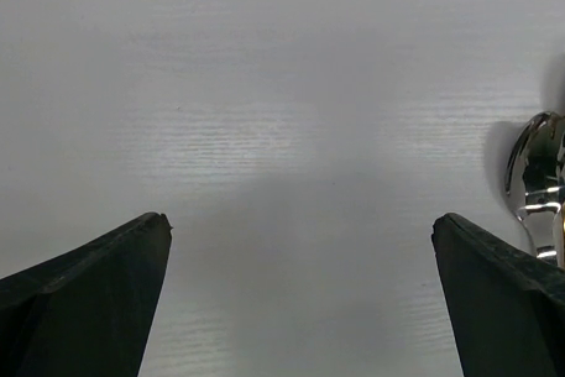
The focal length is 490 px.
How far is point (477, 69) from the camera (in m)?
0.269
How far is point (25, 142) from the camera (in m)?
0.239
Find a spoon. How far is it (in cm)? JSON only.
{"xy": [540, 172], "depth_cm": 25.3}
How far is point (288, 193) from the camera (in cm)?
25.5
